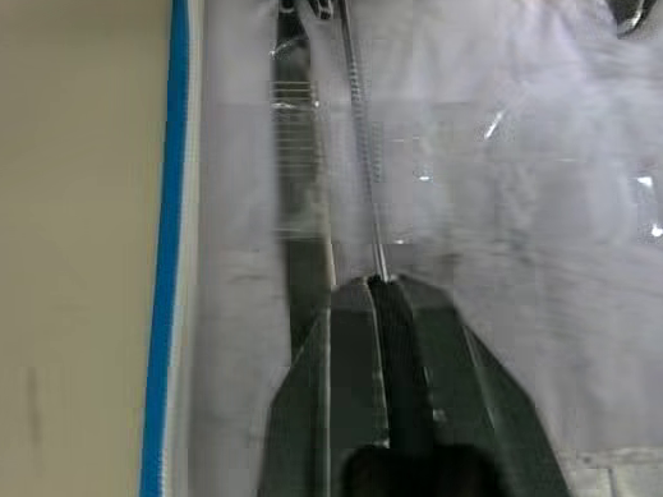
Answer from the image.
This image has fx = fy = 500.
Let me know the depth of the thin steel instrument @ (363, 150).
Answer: Depth: 4.2 inches.
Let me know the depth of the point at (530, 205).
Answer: Depth: 4.1 inches.
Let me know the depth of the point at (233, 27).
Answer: Depth: 4.3 inches.
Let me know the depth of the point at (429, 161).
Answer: Depth: 4.2 inches.
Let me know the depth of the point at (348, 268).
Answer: Depth: 4.0 inches.
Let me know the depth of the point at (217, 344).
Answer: Depth: 3.7 inches.
